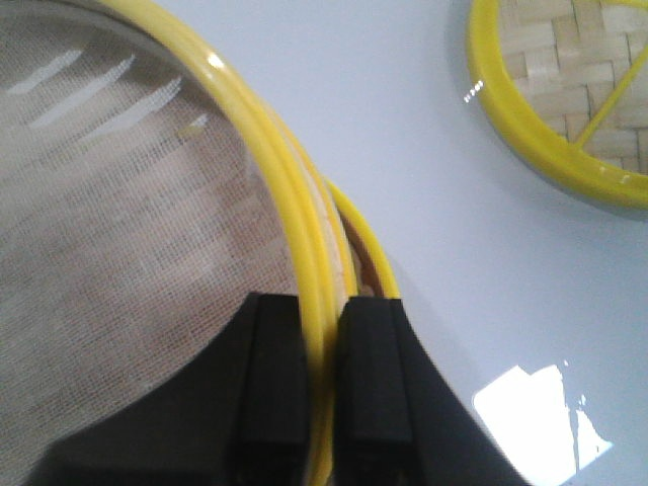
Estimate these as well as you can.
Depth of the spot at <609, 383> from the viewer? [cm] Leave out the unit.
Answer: 27.3
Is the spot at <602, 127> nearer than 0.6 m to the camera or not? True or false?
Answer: true
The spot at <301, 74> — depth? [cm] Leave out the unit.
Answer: 31.6
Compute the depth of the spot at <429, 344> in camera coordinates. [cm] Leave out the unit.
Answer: 27.6
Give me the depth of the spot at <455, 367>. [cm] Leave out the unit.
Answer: 27.3
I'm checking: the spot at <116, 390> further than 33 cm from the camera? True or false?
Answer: false
